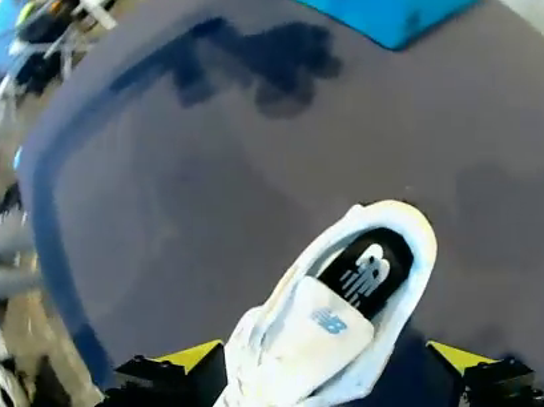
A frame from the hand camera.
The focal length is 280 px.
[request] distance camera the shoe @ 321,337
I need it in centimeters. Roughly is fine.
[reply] 17 centimeters
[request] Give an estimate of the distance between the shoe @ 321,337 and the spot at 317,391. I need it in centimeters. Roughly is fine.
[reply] 4 centimeters
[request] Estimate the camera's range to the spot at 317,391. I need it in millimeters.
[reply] 159 millimeters
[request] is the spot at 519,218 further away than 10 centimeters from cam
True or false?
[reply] True
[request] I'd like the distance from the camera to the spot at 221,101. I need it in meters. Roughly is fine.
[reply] 0.35 meters
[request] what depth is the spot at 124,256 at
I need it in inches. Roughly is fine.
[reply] 13 inches
